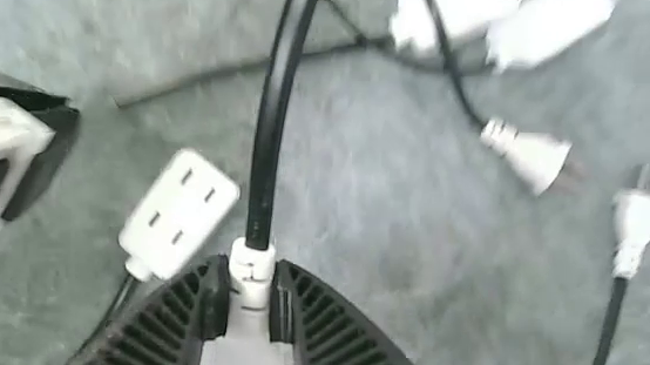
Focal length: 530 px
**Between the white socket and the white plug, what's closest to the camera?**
The white plug

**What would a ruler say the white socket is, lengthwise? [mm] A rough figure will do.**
59 millimeters

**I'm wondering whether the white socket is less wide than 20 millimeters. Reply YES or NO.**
NO

